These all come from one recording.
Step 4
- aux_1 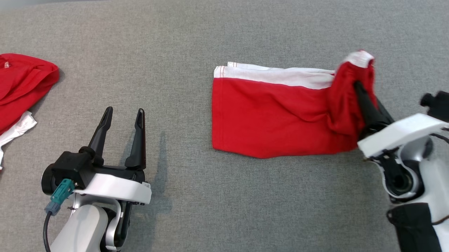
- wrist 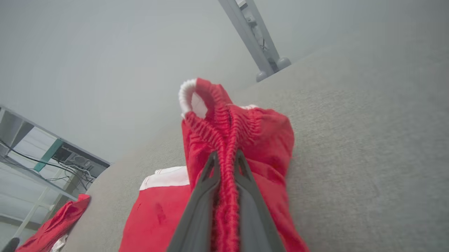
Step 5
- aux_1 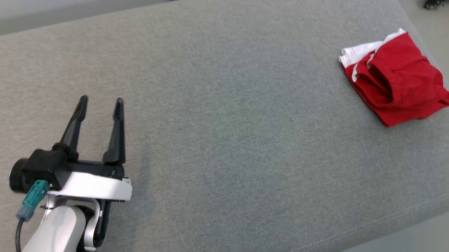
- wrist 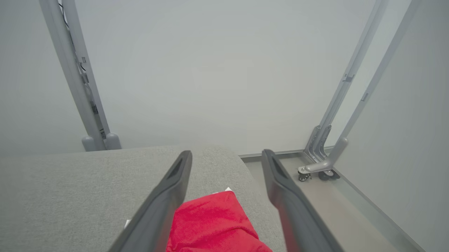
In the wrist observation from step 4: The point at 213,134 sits 101mm from the camera.
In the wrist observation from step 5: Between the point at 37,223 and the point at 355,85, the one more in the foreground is the point at 37,223.
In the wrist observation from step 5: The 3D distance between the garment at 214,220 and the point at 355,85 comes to 888mm.
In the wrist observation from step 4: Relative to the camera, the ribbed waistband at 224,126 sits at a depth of 104mm.
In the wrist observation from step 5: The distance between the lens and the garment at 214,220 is 224mm.
